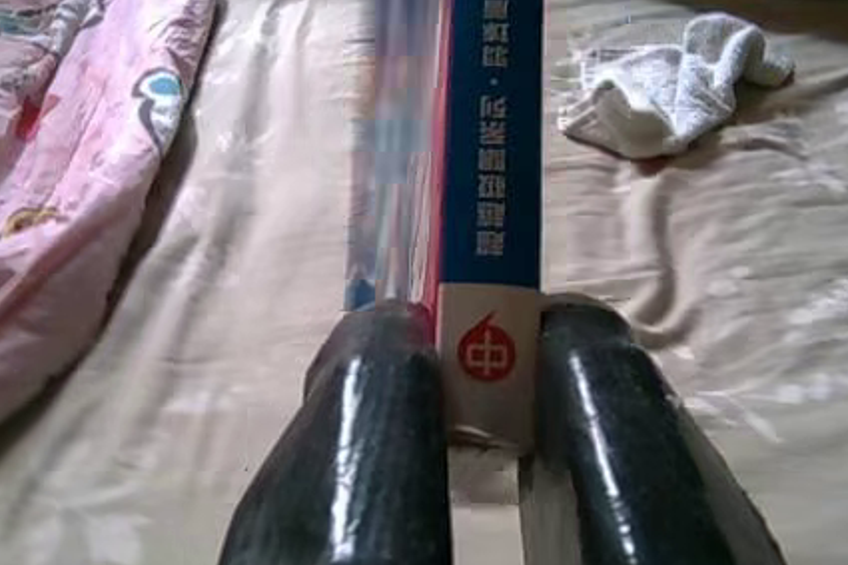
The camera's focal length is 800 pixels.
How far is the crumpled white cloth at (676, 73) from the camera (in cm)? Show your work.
Physical span ≈ 17.8 cm
Opposite edges: (578, 138), (753, 24)
Span in the image = √((753 - 578)² + (138 - 24)²) = 209 px
Distance from the camera = focal length × physical span / span in the image = 800 × 17.8 / 209 = 68.1 cm
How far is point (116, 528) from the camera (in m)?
0.44
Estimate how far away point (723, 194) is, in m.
0.57
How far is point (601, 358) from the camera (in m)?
0.08
